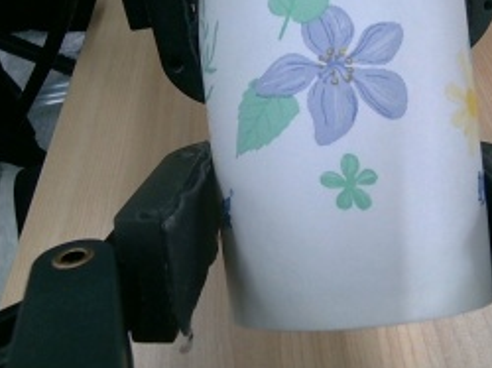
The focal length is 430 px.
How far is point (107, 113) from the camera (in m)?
0.281
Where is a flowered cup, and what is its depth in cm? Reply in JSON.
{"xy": [343, 103], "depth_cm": 7.0}
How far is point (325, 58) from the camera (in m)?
0.070
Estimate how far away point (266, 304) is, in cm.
7.5
